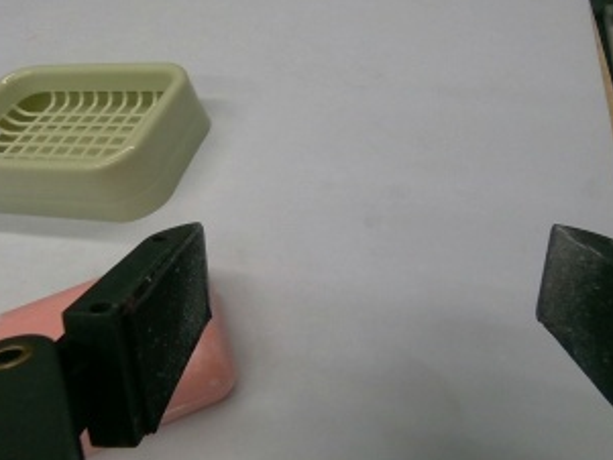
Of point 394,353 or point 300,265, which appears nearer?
point 394,353

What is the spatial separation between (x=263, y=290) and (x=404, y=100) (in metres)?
0.131

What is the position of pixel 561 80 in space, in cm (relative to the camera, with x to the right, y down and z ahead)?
(13.5, -7.9, 22.5)

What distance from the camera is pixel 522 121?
0.692 ft

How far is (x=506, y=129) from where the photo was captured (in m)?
0.210

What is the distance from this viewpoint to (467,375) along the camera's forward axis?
14.1 cm

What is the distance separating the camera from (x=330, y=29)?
0.302 m

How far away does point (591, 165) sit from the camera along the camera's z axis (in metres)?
0.185

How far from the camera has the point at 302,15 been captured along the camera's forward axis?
32.2cm

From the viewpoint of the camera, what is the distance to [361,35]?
289 mm

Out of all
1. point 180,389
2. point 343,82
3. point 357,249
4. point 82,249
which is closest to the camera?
point 180,389

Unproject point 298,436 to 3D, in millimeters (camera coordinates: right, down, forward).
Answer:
(-2, 66, 140)

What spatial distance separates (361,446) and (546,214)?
11.7 centimetres

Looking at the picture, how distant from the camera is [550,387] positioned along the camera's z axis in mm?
134

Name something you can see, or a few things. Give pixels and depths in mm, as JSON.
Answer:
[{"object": "bar", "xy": [208, 381], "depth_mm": 138}, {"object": "dish", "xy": [70, 143], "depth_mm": 245}]

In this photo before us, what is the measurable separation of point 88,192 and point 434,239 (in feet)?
0.507

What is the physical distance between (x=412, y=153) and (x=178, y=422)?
15.0cm

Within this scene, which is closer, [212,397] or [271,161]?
[212,397]
